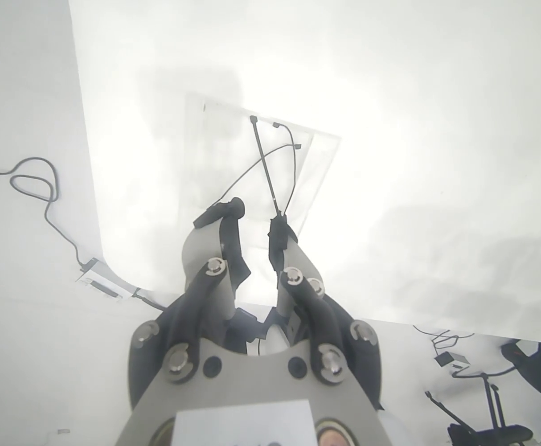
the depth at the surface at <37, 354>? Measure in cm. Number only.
127.4

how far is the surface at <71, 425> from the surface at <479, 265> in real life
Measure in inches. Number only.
134.6

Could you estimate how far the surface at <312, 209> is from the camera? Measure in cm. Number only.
20.0

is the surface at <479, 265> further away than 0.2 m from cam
Yes

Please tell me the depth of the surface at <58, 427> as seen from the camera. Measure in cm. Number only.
184.2

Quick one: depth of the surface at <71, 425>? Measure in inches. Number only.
72.3

